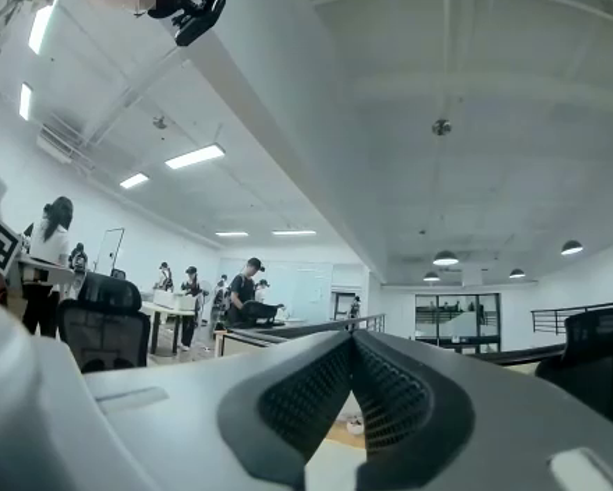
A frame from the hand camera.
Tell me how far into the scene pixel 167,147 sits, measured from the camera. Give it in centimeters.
384
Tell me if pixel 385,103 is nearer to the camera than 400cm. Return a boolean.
True
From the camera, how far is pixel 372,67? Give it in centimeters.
180
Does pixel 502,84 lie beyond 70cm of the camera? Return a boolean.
True
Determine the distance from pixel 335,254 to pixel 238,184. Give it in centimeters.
310
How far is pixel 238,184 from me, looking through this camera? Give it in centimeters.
500
